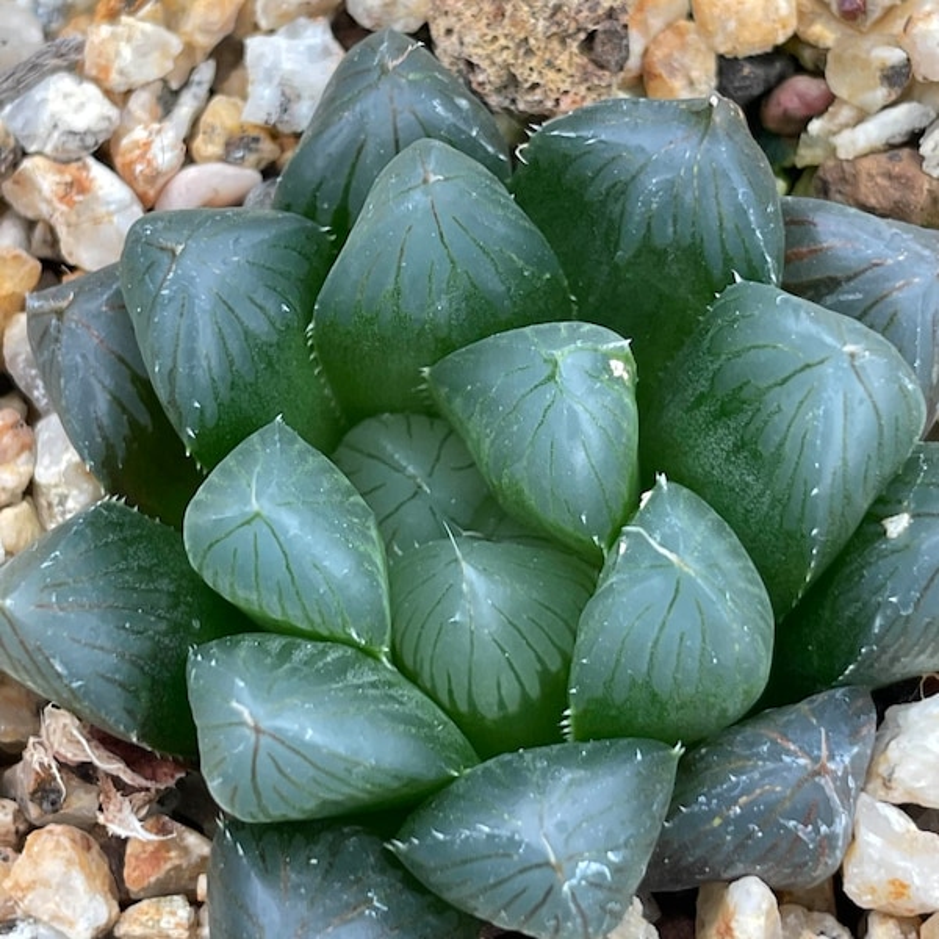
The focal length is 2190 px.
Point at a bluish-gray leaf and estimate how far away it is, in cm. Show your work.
Location: (313, 730)
Edge pixels: (191, 705), (476, 761)
Apparent size = √((476 − 191)² + (761 − 705)²) = 290 px
True size ≈ 1.5 cm
Distance from the camera = focal length × true size / apparent size = 2190 × 1.5 / 290 = 11.3 cm
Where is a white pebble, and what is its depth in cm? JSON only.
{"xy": [288, 72], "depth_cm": 15.1}
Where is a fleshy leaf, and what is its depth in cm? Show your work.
Location: (784, 428)
Edge pixels: (759, 284), (806, 587)
Apparent size = √((806 − 759)² + (587 − 284)²) = 307 px
True size ≈ 1.7 cm
Distance from the camera = focal length × true size / apparent size = 2190 × 1.7 / 307 = 12.1 cm
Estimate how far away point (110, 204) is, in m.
0.149
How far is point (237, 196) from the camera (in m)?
0.152
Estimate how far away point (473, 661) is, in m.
0.117
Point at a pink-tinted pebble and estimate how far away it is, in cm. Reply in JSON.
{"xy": [207, 187], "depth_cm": 15.0}
